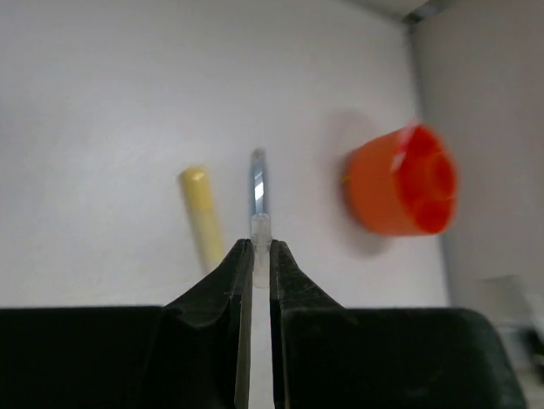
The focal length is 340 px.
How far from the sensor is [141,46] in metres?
0.35

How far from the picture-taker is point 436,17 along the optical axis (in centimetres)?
70.0

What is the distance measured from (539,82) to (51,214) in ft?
2.39

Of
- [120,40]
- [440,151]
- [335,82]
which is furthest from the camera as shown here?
[335,82]

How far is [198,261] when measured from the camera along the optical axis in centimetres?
35.0

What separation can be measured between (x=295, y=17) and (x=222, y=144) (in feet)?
0.78

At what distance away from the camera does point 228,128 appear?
39.3 centimetres

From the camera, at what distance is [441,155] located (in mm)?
440

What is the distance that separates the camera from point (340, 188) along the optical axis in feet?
1.61

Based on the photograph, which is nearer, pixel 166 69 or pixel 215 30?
pixel 166 69

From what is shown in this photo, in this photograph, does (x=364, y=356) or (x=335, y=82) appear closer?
(x=364, y=356)

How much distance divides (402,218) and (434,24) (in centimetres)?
51.9

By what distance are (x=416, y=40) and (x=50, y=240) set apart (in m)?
0.76

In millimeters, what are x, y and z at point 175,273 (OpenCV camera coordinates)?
(-95, 68, 335)

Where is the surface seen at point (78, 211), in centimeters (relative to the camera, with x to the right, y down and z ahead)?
(-16.6, 0.6, 29.4)

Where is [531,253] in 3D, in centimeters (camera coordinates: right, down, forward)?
(45.2, 8.4, 58.0)

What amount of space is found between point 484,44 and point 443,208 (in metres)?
0.39

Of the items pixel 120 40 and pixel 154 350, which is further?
pixel 120 40

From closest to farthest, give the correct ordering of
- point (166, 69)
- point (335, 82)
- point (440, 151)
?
point (166, 69) → point (440, 151) → point (335, 82)

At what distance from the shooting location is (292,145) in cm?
44.7

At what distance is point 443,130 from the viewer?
68.8cm

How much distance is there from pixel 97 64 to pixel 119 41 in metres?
0.04

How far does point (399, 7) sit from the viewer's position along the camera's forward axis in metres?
0.64
